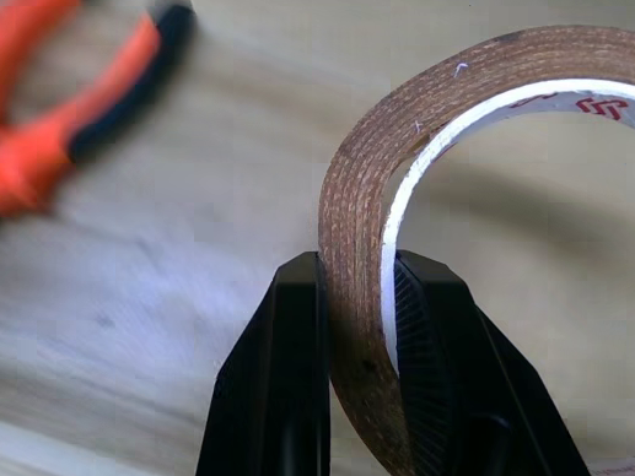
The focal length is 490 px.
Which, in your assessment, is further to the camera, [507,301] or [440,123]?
[507,301]

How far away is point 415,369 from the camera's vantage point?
0.075 meters

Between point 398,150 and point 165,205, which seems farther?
point 165,205

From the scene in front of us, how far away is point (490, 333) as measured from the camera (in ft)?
0.237

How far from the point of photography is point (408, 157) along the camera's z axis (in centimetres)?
9.8

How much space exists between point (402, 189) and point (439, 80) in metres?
0.026

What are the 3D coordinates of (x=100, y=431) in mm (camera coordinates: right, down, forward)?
(-59, 53, 132)

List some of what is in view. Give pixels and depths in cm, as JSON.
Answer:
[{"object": "tape roll", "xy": [509, 234], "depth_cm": 16.0}]

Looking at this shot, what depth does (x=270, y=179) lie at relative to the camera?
0.158 m

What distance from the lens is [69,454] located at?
0.424 feet

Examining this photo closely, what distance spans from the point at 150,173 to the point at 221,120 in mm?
30

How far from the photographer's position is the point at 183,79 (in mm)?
163

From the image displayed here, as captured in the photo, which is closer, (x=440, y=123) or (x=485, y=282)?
(x=440, y=123)

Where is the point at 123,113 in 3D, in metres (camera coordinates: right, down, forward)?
(-0.062, -0.040, 0.151)

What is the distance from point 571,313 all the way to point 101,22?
0.186 metres

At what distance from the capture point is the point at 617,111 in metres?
0.103

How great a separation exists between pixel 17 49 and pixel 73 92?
2.2 cm

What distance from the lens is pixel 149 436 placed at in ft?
0.436
